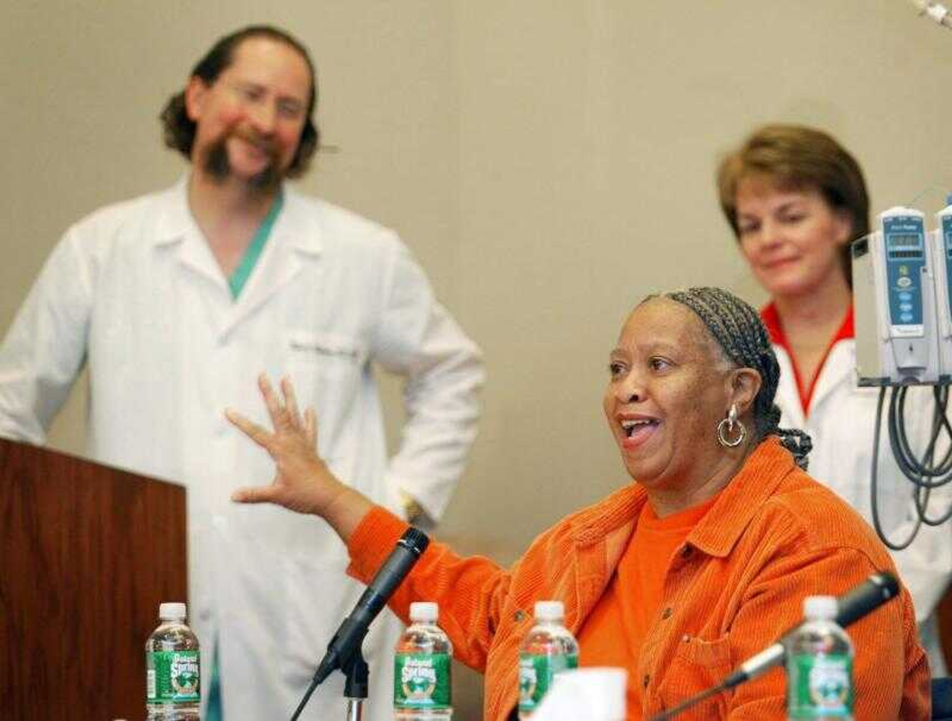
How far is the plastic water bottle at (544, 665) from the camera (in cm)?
480.5
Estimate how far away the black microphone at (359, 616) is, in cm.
532.4
